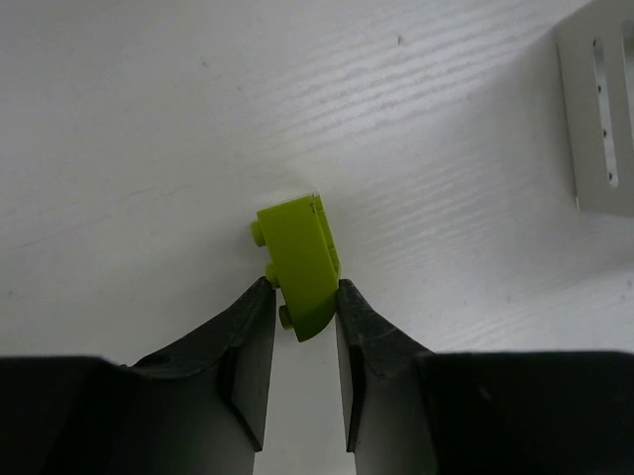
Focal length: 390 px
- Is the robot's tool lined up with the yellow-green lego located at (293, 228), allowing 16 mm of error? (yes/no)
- No.
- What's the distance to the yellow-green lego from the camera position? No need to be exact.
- 125 mm.
